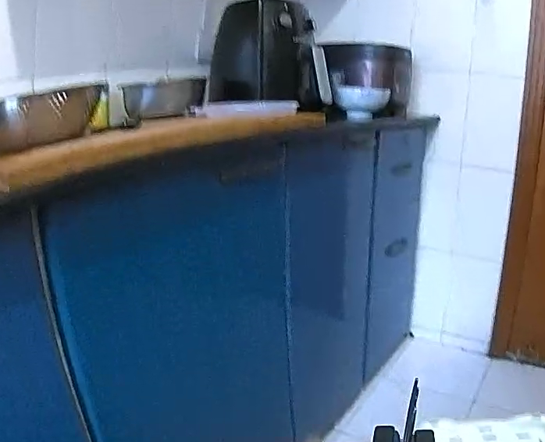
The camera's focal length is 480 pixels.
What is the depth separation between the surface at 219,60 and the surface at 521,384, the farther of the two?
It's 0.6 feet deeper.
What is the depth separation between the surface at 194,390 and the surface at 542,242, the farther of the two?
It's 2.0 feet deeper.
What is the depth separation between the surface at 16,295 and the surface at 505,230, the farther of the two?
It's 3.1 feet deeper.
